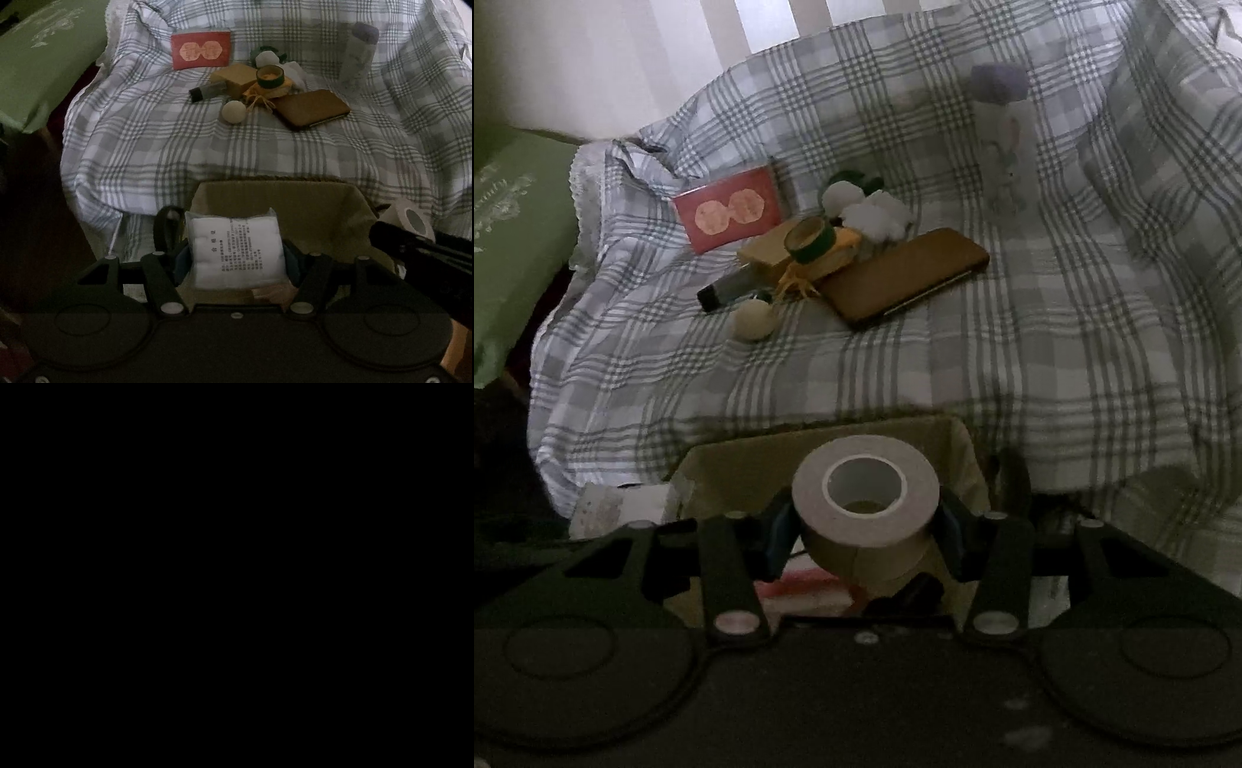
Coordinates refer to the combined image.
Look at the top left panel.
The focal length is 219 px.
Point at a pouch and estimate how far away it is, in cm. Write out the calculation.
Pixel: (236, 249)
Endpoints: (191, 253), (282, 245)
Size in the image = sqrt((282 - 191)**2 + (253 - 245)**2) = 91 px
Physical size ~ 5.5 cm
Distance = focal length * physical size / size in the image = 219 * 5.5 / 91 = 13.2 cm
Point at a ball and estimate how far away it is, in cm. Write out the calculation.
Pixel: (234, 111)
Endpoints: (220, 112), (247, 112)
Size in the image = 247 - 220 = 27 px
Physical size ~ 4.1 cm
Distance = focal length * physical size / size in the image = 219 * 4.1 / 27 = 33.3 cm
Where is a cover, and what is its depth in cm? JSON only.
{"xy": [207, 153], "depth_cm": 29.6}
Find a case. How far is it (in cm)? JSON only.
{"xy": [313, 110], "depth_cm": 34.7}
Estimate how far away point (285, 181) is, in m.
0.286
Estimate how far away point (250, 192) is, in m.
0.290
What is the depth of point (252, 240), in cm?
12.9
